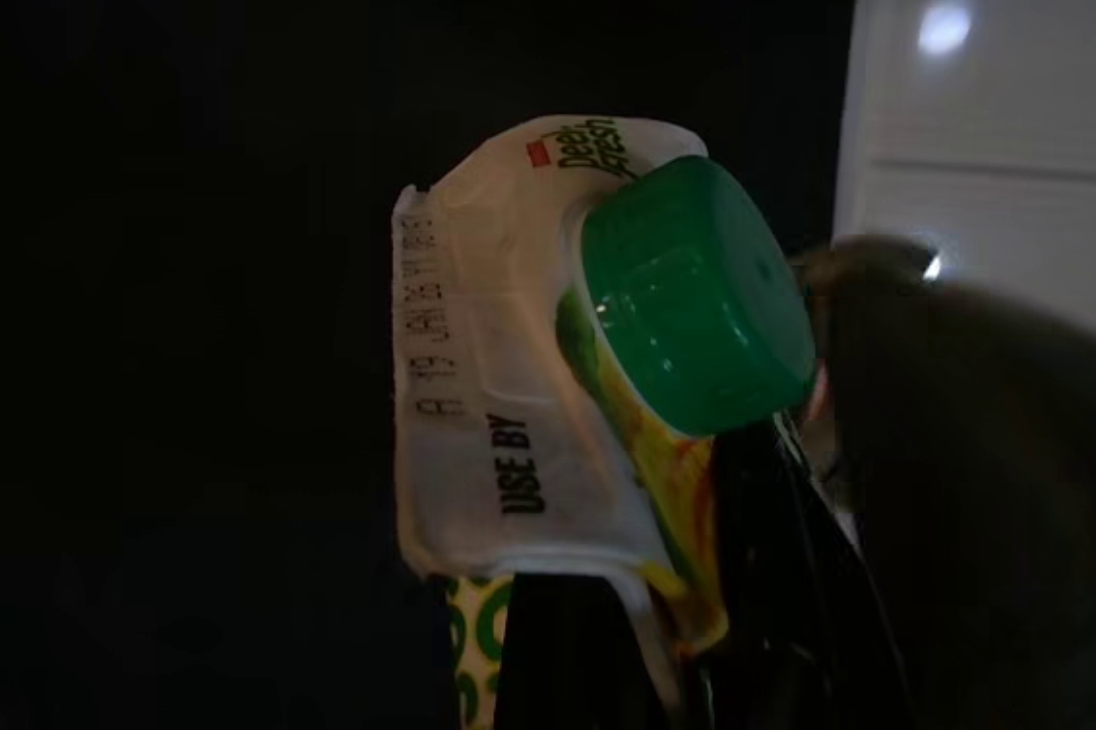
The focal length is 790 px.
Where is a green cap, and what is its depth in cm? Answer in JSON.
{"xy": [701, 312], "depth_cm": 6.5}
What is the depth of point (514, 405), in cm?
6.8
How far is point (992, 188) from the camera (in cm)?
60.1
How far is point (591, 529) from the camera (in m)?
0.062
